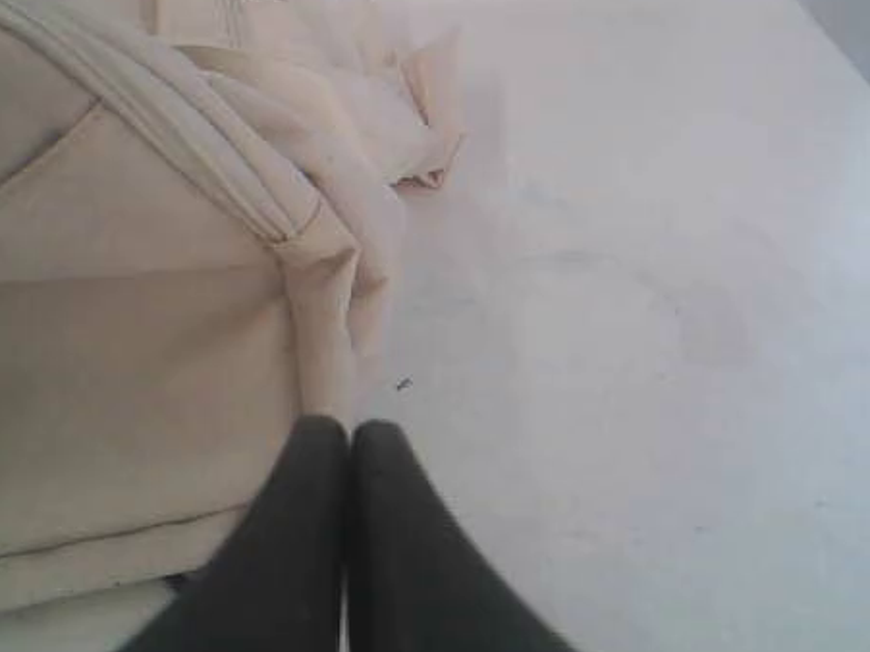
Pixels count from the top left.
How far do the arm's fingertips sit from the bag @ (x=49, y=298), in mm? Tell me briefly.
157 mm in a straight line.
